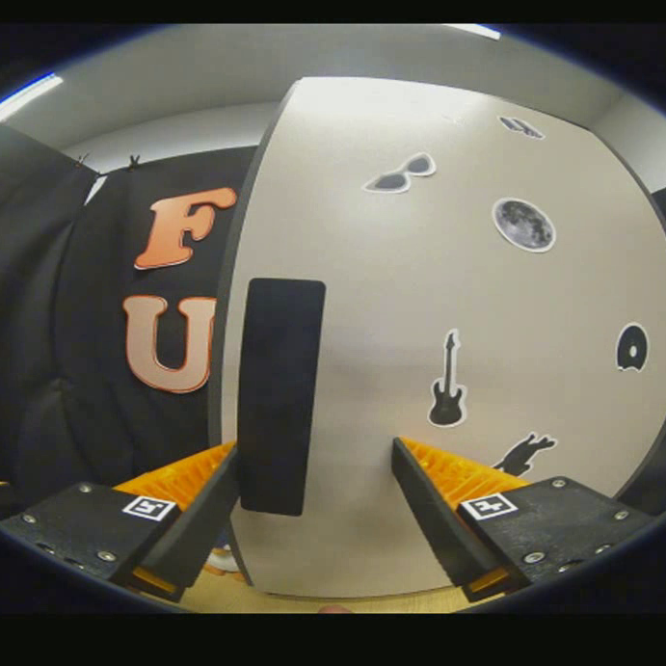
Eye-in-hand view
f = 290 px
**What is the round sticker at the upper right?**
It is a sticker of the moon.

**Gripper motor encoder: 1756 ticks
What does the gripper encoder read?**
The gripper motor encoder reads 1756 ticks.

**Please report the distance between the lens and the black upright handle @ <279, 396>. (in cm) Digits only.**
12.4

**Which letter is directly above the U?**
The letter F is directly above the U.

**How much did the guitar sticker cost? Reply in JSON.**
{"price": null, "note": "can't tell from the photo"}

